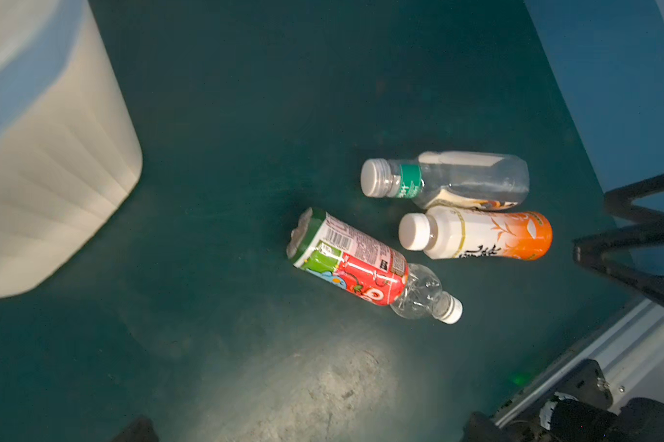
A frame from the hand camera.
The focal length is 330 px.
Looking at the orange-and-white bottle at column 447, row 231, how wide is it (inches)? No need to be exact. 2
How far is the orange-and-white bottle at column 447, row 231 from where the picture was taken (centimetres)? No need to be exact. 37
